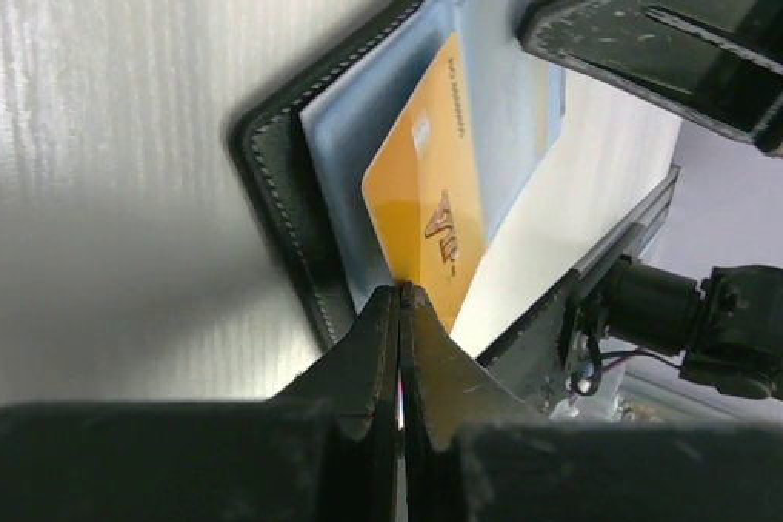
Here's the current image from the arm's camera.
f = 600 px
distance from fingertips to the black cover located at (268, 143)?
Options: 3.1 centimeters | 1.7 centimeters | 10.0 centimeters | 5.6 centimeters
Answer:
5.6 centimeters
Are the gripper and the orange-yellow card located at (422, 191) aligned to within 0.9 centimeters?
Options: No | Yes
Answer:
No
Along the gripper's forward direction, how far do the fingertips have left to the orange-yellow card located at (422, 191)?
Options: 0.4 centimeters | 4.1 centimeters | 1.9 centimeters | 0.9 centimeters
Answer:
1.9 centimeters
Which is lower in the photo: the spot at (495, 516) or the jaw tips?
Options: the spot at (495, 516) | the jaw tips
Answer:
the spot at (495, 516)
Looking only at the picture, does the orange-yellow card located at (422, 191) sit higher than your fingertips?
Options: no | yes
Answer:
yes
